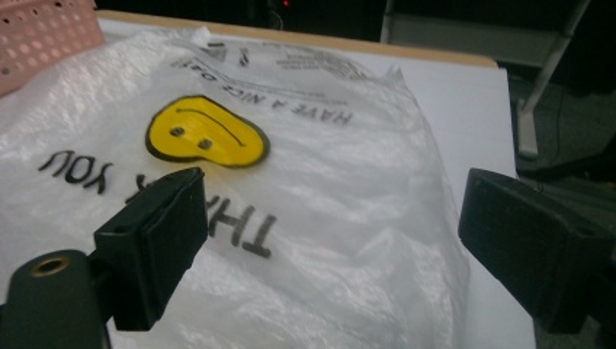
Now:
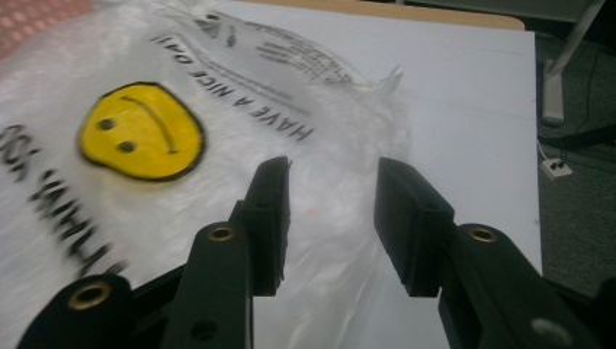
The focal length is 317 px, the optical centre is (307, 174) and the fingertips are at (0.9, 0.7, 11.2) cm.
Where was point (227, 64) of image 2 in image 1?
[247, 79]
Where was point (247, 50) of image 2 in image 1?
[264, 65]
